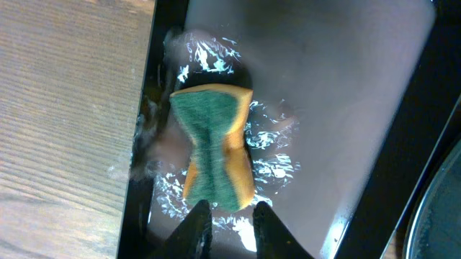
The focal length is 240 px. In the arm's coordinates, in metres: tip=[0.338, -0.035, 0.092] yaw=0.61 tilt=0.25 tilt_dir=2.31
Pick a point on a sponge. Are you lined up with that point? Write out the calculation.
Sponge: at (209, 105)
Where the gripper would land: (233, 164)
Offset right in the image: about -0.016 m
Offset up in the image: about 0.037 m
Image right, in the arm's axes = (cos(yaw), sin(yaw)) = (cos(0.61), sin(0.61)) = (0.820, 0.573)
Image up, in the arm's axes = (-sin(yaw), cos(yaw)) = (-0.573, 0.820)
Move = offset right * image right + offset up * image up = -0.016 * (0.820, 0.573) + 0.037 * (-0.573, 0.820) = (-0.034, 0.021) m
New position = tip + move = (0.338, -0.035) + (-0.034, 0.021) = (0.304, -0.014) m
Length of the move = sqrt((-0.034)^2 + 0.021^2) = 0.040 m
Lined up (within 0.02 m)? 0.040 >= 0.02, so no
